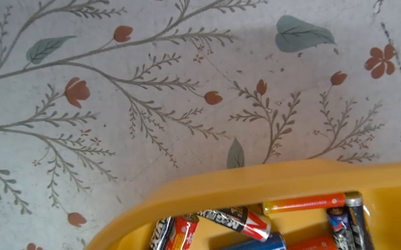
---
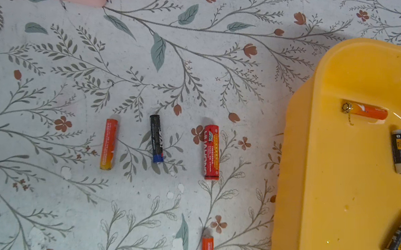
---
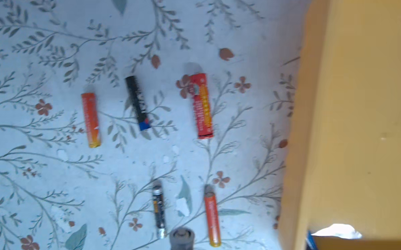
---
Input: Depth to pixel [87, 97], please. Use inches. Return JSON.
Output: {"estimate_in": 7.2}
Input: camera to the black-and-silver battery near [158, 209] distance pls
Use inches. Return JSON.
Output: {"estimate_in": 7.4}
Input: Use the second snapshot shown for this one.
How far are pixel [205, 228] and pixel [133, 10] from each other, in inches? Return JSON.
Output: {"estimate_in": 8.6}
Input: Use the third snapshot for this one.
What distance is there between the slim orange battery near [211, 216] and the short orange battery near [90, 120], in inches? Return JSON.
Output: {"estimate_in": 5.0}
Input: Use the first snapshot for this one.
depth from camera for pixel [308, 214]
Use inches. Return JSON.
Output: {"estimate_in": 5.2}
